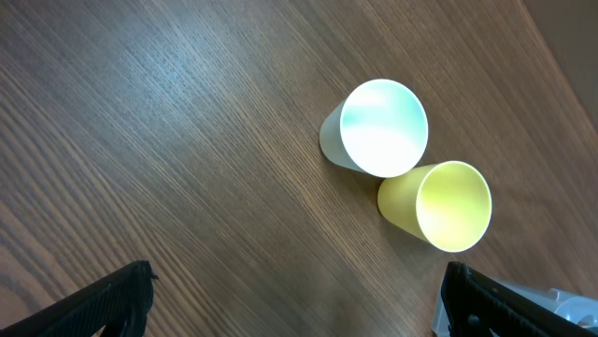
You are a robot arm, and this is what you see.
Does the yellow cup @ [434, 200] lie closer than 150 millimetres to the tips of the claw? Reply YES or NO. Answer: NO
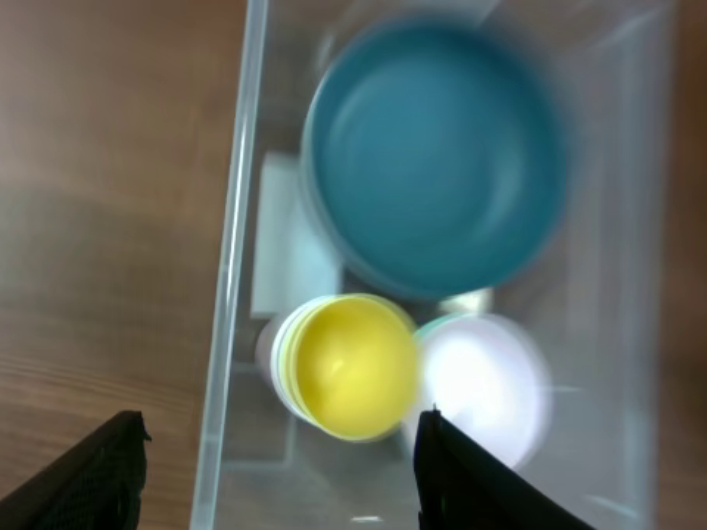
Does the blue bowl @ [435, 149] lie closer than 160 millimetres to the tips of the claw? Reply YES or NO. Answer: NO
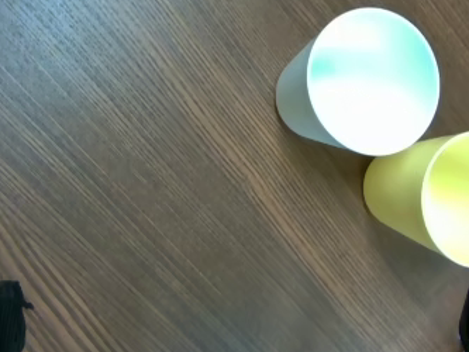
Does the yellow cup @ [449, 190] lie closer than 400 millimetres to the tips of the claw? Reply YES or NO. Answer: YES
